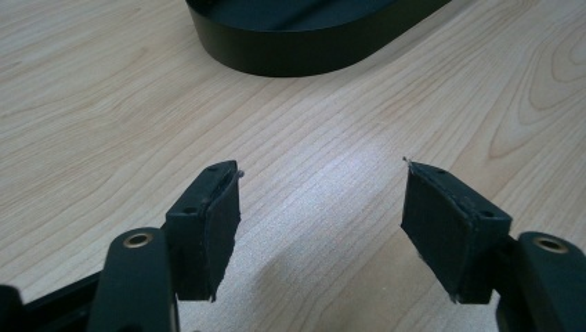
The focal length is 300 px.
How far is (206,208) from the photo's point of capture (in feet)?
0.235

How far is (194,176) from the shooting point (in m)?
0.150

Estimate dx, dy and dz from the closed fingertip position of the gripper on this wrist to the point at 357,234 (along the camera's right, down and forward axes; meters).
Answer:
(0.017, 0.022, 0.014)

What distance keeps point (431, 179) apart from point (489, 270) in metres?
0.026

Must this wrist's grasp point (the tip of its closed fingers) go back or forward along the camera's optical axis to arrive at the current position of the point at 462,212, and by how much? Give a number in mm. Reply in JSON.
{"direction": "back", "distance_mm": 44}

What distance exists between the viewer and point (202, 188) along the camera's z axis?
3.15 inches

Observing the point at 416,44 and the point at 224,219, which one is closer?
the point at 224,219

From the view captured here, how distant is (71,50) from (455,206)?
27.6 centimetres

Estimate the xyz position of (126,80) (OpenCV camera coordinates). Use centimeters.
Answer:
(-11.1, -5.7, 19.9)

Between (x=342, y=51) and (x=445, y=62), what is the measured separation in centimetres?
6.6

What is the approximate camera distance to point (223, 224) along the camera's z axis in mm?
81

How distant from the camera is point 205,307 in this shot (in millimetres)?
114

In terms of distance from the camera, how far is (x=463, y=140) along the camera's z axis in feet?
0.493

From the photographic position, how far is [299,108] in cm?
17.2

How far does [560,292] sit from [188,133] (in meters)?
0.161

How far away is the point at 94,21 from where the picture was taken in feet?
0.819

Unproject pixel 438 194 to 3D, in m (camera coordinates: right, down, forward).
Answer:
(0.038, 0.007, 0.077)

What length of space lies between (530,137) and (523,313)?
0.407 feet

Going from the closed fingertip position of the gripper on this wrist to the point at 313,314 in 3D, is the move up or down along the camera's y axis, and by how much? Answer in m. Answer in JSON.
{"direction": "down", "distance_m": 0.048}

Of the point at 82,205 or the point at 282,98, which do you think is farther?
the point at 282,98

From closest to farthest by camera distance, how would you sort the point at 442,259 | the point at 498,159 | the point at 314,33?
1. the point at 442,259
2. the point at 498,159
3. the point at 314,33

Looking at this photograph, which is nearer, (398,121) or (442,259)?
(442,259)

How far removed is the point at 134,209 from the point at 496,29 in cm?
25.0

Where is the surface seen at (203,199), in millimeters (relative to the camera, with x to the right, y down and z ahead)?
(-22, 9, 74)

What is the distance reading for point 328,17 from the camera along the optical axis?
0.221 m

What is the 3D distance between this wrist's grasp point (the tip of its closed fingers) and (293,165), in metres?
0.039

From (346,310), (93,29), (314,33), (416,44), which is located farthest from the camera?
(93,29)
